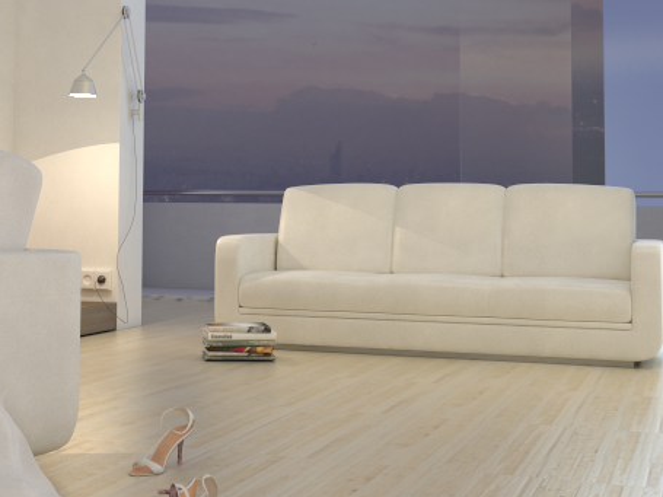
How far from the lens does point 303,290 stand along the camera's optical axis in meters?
6.54

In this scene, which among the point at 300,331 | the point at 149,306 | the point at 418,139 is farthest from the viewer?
the point at 418,139

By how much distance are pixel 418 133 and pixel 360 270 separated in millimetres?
8582

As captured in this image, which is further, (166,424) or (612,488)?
(166,424)

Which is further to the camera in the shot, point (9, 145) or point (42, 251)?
point (9, 145)

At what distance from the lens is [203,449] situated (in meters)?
3.79

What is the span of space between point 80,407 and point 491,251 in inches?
116

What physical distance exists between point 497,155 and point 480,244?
2687mm

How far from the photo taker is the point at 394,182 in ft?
50.2

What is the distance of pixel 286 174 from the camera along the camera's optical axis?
14.7 meters

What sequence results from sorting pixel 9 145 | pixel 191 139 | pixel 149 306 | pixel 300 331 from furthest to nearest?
pixel 191 139, pixel 149 306, pixel 9 145, pixel 300 331

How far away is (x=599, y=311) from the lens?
617 centimetres

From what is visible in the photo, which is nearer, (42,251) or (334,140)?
(42,251)

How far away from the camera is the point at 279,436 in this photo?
4.05 m

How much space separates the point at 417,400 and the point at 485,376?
840 millimetres

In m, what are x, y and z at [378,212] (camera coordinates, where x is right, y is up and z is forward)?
(0.25, 0.20, 7.09)

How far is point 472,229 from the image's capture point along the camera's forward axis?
691cm

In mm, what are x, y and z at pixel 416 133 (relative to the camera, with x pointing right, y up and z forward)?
(991, 1362, 15416)

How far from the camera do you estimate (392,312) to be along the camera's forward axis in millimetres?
6439

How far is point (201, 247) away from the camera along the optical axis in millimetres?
11249

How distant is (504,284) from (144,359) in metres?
1.74

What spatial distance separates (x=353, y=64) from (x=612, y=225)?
8.63 meters

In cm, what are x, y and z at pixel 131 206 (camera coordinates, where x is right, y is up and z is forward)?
(-118, 25, 762)
